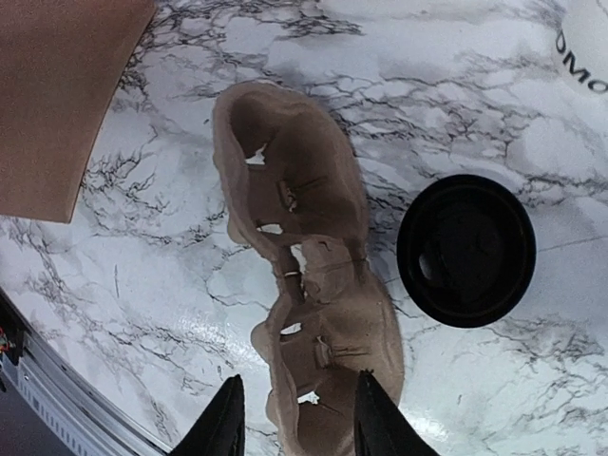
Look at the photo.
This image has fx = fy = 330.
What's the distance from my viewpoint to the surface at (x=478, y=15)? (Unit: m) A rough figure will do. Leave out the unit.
0.20
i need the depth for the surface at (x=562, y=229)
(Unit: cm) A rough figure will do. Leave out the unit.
17
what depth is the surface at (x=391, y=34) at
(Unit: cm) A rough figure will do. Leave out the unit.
22
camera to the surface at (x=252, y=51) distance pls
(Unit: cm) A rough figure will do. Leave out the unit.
25
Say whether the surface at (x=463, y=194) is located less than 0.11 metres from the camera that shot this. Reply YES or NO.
NO
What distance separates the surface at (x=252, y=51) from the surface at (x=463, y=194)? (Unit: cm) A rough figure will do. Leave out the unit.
20
